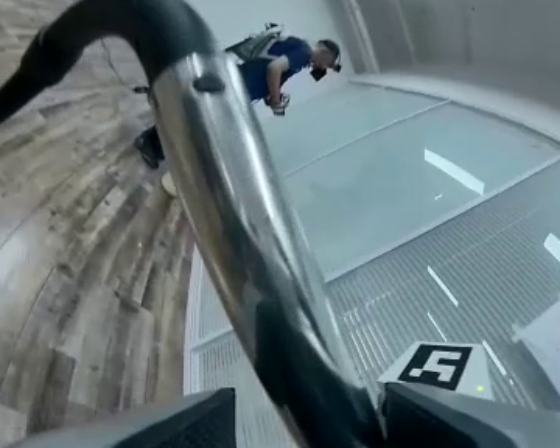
What's the camera depth reading for the point at (111, 406)? -> The point at (111, 406) lies at roughly 21.4 in from the camera.
What's the camera depth reading for the point at (458, 117)? -> The point at (458, 117) lies at roughly 56.3 in from the camera.
What's the camera depth reading for the point at (231, 375)? -> The point at (231, 375) lies at roughly 33.0 in from the camera.
What's the camera depth reading for the point at (433, 192)? -> The point at (433, 192) lies at roughly 40.3 in from the camera.
